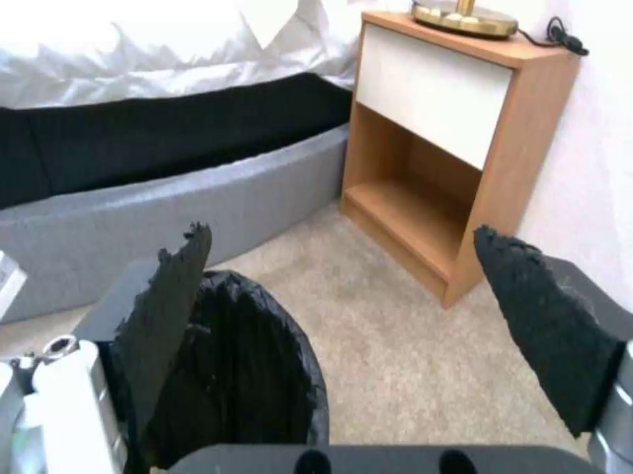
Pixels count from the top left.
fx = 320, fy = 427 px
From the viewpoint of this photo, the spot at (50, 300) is 64 centimeters away.
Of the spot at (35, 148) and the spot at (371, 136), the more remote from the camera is the spot at (371, 136).
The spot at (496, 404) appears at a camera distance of 62 centimeters.
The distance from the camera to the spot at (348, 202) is 98 centimeters.
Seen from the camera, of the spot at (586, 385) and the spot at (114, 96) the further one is the spot at (114, 96).
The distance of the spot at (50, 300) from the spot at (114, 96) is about 34 centimeters.
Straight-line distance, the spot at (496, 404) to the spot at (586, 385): 65 centimeters.
